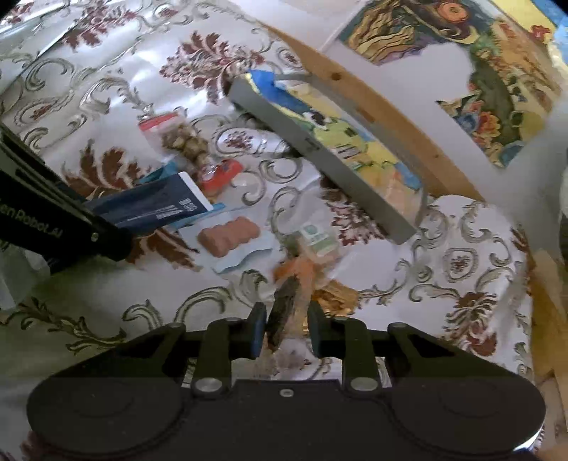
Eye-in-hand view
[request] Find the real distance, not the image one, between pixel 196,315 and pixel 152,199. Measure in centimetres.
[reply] 8.7 cm
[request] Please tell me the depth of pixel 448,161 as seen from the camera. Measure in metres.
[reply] 0.484 m
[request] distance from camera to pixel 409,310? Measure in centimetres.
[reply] 29.2 cm
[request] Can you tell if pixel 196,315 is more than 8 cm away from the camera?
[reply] yep
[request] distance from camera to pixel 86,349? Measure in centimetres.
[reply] 11.3 cm
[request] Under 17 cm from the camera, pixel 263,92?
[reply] nope
